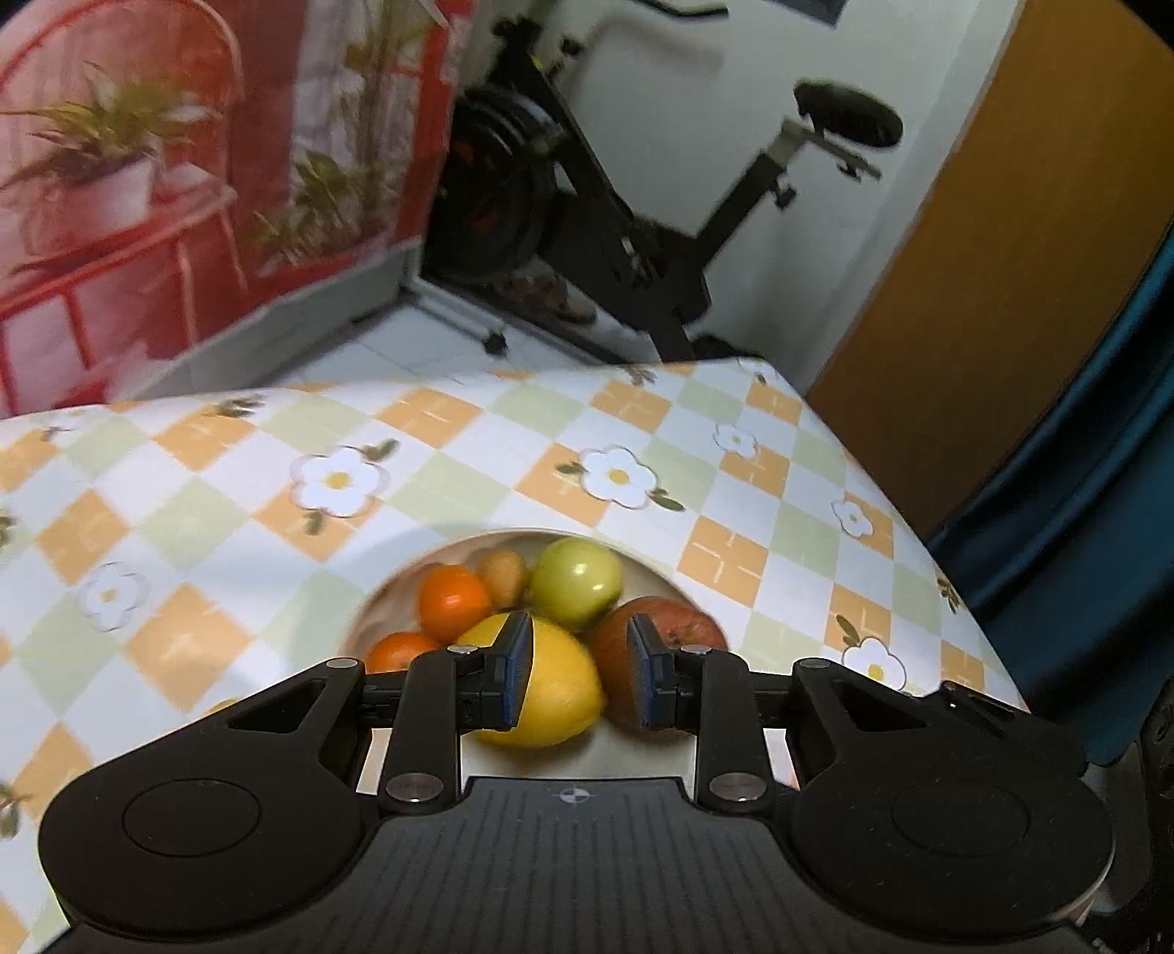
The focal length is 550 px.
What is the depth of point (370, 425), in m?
0.34
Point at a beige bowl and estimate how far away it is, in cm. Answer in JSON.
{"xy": [605, 750], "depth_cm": 24.1}
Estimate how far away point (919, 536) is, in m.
0.79
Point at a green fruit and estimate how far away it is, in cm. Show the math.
Location: (577, 581)
Opposite edges: (536, 564), (614, 600)
Apparent span = sqrt((614 - 536)^2 + (600 - 564)^2) = 86 px
Actual span ≈ 4.0 cm
Depth = focal length * actual span / apparent span = 550 * 4.0 / 86 = 25.6 cm
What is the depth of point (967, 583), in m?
0.72
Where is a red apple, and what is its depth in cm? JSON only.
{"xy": [679, 624], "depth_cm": 23.2}
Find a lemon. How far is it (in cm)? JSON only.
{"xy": [564, 693], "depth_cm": 20.7}
